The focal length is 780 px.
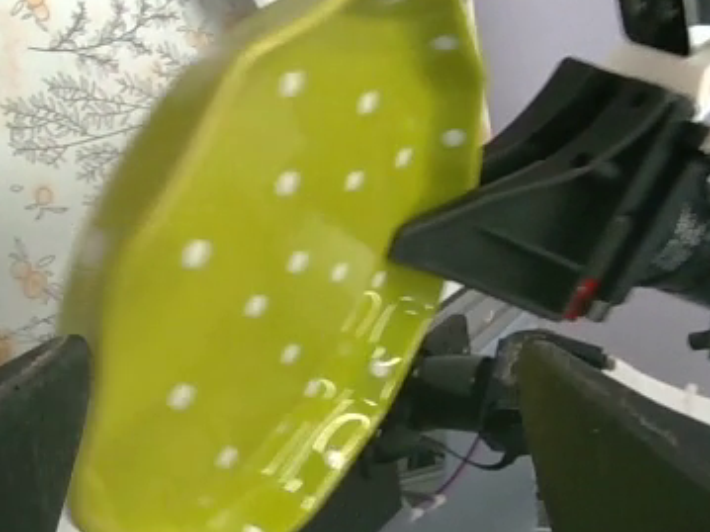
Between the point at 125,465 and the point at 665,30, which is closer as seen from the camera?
the point at 125,465

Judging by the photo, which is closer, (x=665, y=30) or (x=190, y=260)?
(x=190, y=260)

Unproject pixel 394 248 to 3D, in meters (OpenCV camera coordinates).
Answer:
(0.015, -0.007, 0.294)

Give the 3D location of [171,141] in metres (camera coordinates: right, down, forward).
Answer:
(-0.037, -0.025, 0.156)

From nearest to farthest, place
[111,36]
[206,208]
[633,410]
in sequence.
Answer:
[633,410], [206,208], [111,36]

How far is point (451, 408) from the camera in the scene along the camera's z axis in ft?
1.98

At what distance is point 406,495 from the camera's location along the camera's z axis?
0.64m

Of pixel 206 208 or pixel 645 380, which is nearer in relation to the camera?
pixel 206 208

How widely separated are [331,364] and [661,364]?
2.136 feet

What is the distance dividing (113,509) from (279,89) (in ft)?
0.39

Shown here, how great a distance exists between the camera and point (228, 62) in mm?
159

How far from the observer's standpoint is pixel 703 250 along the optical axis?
344 mm

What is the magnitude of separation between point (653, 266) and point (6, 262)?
0.929 ft

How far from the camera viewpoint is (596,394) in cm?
11.2

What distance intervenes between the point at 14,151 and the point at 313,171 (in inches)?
7.13

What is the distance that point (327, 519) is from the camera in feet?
1.79

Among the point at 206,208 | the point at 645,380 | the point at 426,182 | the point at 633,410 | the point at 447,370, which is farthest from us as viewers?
the point at 447,370

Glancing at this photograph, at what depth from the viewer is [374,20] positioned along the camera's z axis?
0.707 feet

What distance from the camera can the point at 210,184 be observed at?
0.626ft

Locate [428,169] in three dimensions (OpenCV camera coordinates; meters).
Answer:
(0.026, -0.035, 0.286)

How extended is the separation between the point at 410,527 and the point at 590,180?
426 mm

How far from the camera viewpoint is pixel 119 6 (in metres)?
0.40

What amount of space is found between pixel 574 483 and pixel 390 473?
1.697 ft
